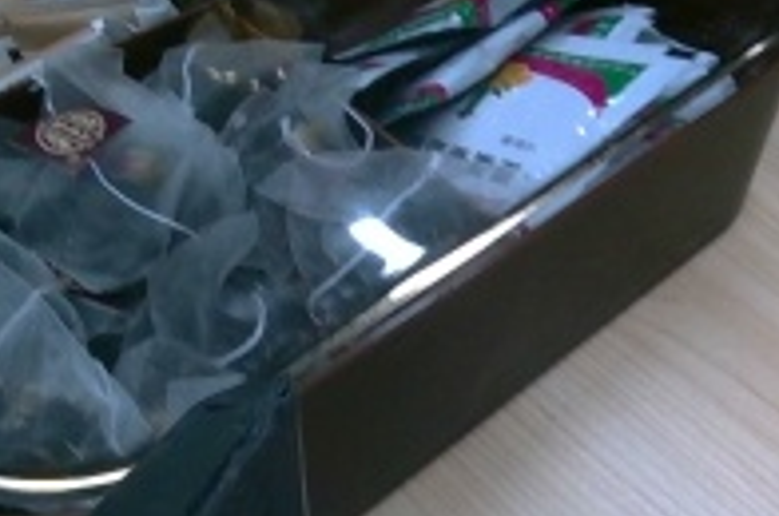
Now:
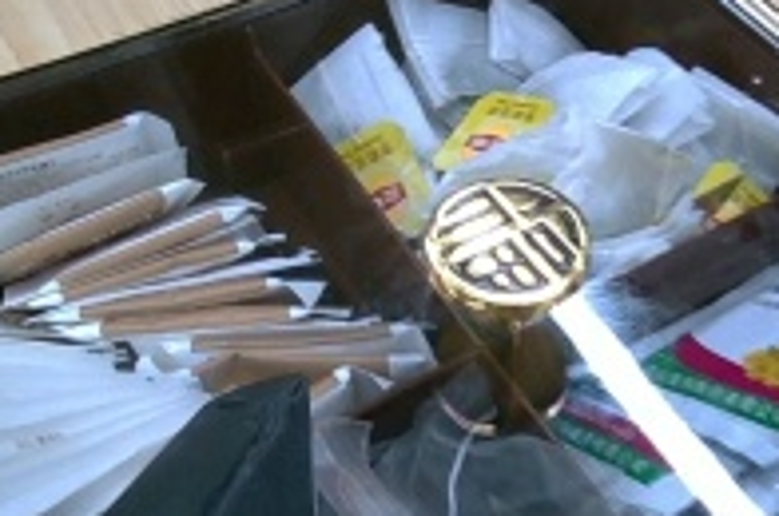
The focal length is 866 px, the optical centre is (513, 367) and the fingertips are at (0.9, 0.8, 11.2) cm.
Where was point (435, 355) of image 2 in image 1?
[175, 7]
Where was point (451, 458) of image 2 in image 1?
[184, 58]
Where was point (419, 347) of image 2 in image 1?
[161, 2]
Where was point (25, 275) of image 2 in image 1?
out of view
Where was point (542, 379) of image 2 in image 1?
[271, 26]
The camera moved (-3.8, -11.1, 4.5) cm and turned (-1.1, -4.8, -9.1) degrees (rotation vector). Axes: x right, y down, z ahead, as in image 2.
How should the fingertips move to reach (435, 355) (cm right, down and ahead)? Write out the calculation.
In image 1: (175, 7)
Lens distortion: small
With the camera's turn undone = (175, 7) rotated by (1.1, 4.8, 9.1) degrees = (314, -46)
Shift in y = -46 - 355 = -401 px
Pixels from centre = -46 - 367 = -413 px
Depth = (focal length × move down - pixels from centre × move ahead) / shift = (866 × (-11.1) - (-413) × 4.5) / (-401) = (-9612.6 - (-1858.5)) / (-401) = -7754.1 / (-401) = 19.3 cm
Right of the camera = (x - centre x) × depth / focal length = (435 - 513) × 19.3 / 866 = -1.7 cm
Down from the camera = (y - centre y) × depth / focal length = (355 - 367) × 19.3 / 866 = -0.3 cm
Offset = (right, down, depth) - fingertips = (-1.7, -0.3, 19.3) - (0.9, 0.8, 11.2) = (-2.6, -1.1, 8.1) cm
Between the fingers? no
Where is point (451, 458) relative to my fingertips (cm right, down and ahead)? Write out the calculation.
In image 1: (184, 58)
Lens distortion: small
With the camera's turn undone = (184, 58) rotated by (1.1, 4.8, 9.1) degrees = (315, 6)
Shift in y = 6 - 458 = -452 px
Pixels from centre = 6 - 367 = -361 px
Depth = (focal length × move down - pixels from centre × move ahead) / shift = (866 × (-11.1) - (-361) × 4.5) / (-452) = (-9612.6 - (-1624.5)) / (-452) = -7988.1 / (-452) = 17.7 cm
Right of the camera = (x - centre x) × depth / focal length = (451 - 513) × 17.7 / 866 = -1.3 cm
Down from the camera = (y - centre y) × depth / focal length = (458 - 367) × 17.7 / 866 = 1.9 cm
Offset = (right, down, depth) - fingertips = (-1.3, 1.9, 17.7) - (0.9, 0.8, 11.2) = (-2.2, 1.1, 6.5) cm
Between the fingers? no
